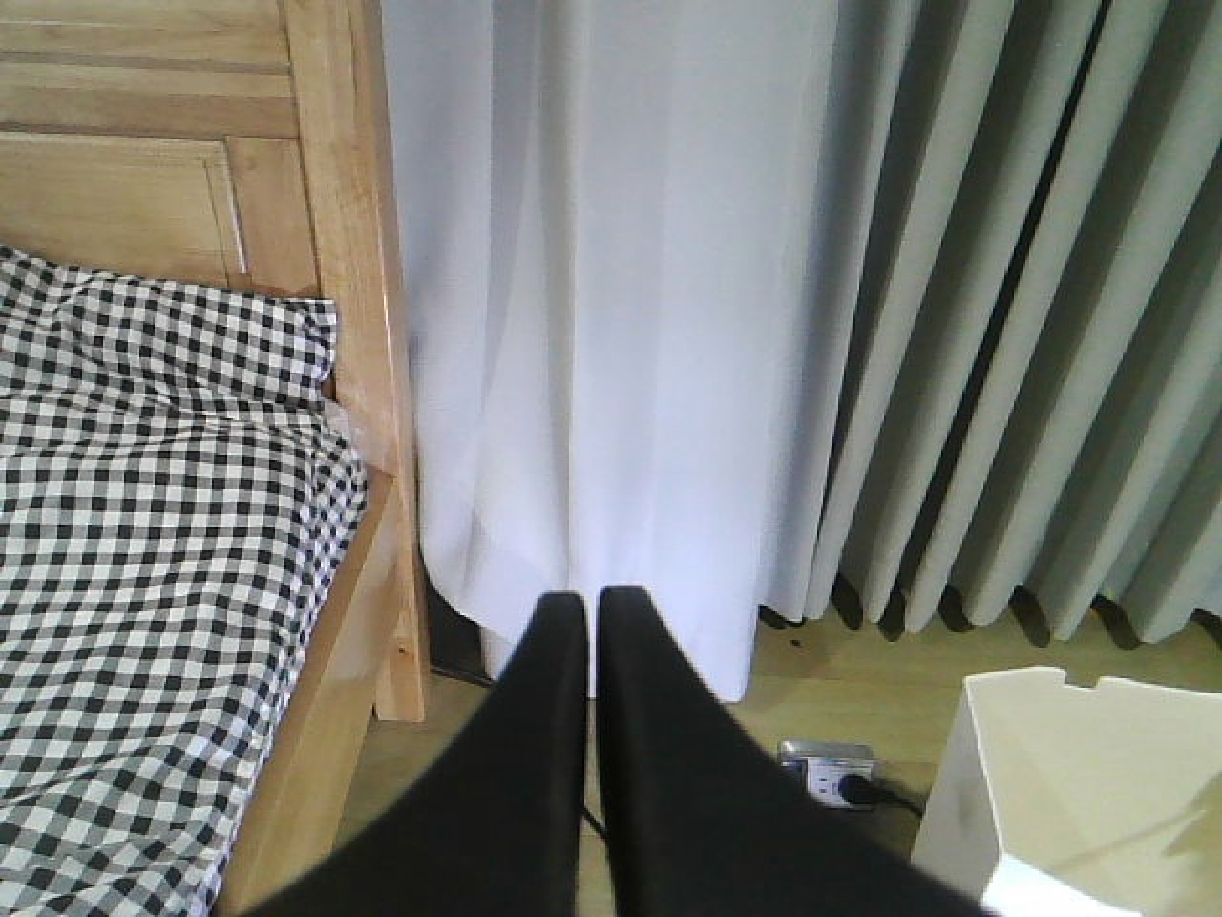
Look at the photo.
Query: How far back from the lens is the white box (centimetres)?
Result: 78.2cm from the camera.
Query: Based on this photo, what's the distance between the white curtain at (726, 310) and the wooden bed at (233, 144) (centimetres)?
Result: I get 48.3cm.
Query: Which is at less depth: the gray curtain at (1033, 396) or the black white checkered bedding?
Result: Pretty sure it's the black white checkered bedding.
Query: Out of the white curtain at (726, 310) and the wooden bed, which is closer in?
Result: Should be the wooden bed.
